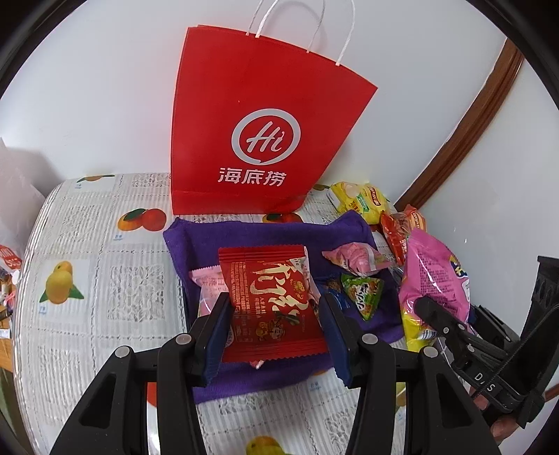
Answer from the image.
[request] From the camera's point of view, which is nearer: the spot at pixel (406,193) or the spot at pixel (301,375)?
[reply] Pretty sure it's the spot at pixel (301,375).
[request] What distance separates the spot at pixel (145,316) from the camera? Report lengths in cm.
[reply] The camera is 21.5cm from the spot at pixel (145,316).
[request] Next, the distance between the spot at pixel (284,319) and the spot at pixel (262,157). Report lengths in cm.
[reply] approx 21.9cm
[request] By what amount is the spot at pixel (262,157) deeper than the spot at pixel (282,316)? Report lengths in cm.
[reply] About 15.6cm further away.
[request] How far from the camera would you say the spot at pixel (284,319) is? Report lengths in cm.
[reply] Somewhere near 10.7cm.
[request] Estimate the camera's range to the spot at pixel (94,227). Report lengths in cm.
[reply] 24.8cm.
